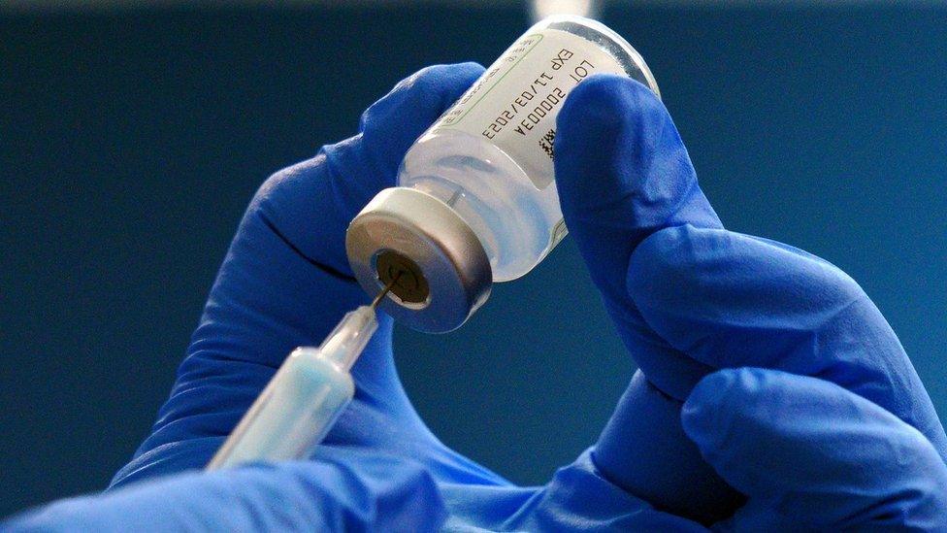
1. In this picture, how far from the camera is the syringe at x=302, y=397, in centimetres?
Roughly 19.9 centimetres.
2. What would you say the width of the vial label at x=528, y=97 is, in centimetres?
Roughly 1.9 centimetres.
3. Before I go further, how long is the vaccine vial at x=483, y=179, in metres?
Roughly 0.049 metres.
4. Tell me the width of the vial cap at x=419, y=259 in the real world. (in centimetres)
Roughly 2.0 centimetres.
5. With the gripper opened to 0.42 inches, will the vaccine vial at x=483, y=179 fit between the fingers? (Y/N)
N.
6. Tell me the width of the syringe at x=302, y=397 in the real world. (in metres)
Roughly 0.009 metres.
